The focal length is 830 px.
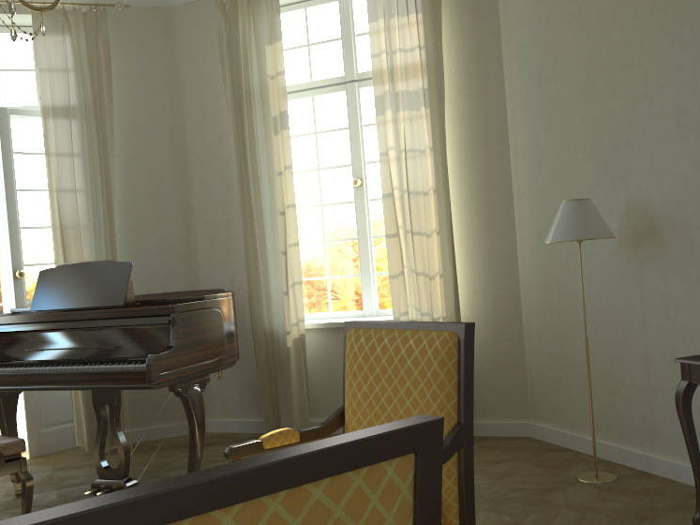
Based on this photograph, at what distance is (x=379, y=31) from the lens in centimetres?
593

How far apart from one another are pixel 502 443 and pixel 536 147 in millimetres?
1985

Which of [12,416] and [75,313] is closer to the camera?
[75,313]

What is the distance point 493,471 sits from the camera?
16.2 ft

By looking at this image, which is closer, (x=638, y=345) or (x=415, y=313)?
(x=638, y=345)

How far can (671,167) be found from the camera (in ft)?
14.3

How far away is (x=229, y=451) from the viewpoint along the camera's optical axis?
289 centimetres

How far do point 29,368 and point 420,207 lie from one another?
275 cm

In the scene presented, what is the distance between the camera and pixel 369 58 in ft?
21.2

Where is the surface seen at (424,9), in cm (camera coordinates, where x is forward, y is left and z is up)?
(576, -51, 173)

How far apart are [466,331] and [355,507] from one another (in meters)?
1.63

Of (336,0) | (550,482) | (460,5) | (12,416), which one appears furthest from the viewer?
(336,0)

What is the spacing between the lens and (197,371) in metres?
4.66

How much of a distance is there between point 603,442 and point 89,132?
431 centimetres

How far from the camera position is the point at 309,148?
6.70 m

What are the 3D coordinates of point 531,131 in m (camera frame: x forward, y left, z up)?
(5.49, -1.19, 0.86)

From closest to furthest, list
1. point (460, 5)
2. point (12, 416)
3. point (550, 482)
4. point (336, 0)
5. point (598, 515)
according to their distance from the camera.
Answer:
1. point (598, 515)
2. point (550, 482)
3. point (12, 416)
4. point (460, 5)
5. point (336, 0)

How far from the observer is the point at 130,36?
6.69 meters

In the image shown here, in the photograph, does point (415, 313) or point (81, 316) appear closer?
point (81, 316)

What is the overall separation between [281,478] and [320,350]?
5358mm

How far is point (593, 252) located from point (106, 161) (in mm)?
3678

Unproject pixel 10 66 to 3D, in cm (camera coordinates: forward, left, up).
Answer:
(665, 271, 157)

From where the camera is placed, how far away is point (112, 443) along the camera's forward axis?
6435 mm
